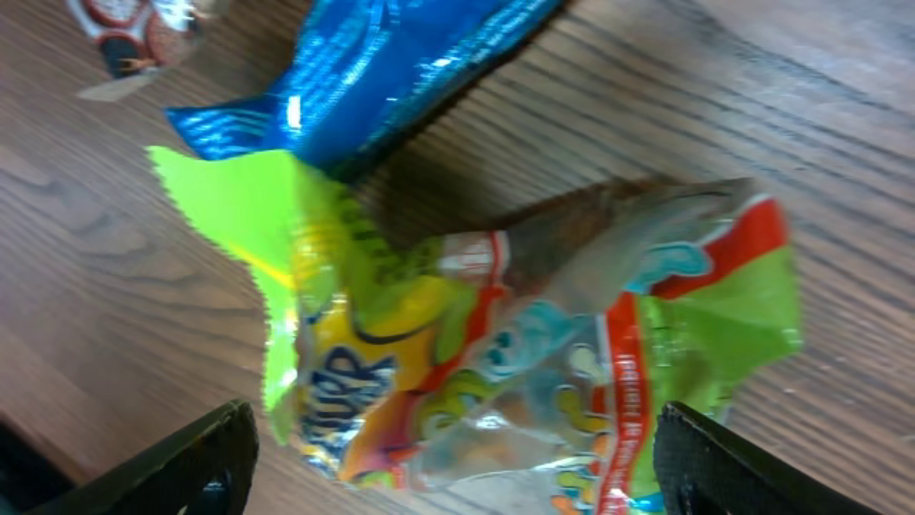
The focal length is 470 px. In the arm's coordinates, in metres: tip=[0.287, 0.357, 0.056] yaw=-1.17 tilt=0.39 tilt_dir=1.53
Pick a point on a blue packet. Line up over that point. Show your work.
Blue packet: pixel (389, 52)
Where the gripper would land: (452, 425)
Offset right in the picture ≈ -0.029 m
Offset up in the picture ≈ 0.076 m
Picture right, in the arm's axes = (cos(yaw), sin(yaw)) = (cos(-1.17), sin(-1.17)) = (0.390, -0.921)
Picture up, in the arm's axes = (-sin(yaw), cos(yaw)) = (0.921, 0.390)
Move = offset right × picture right + offset up × picture up = -0.029 × (0.390, -0.921) + 0.076 × (0.921, 0.390) = (0.059, 0.056) m
New position = tip + move = (0.287, 0.357) + (0.059, 0.056) = (0.346, 0.413) m
Distance to move = √(0.059² + 0.056²) = 0.081 m
Already lined up (within 0.02 m)? 0.081 ≥ 0.02, so no
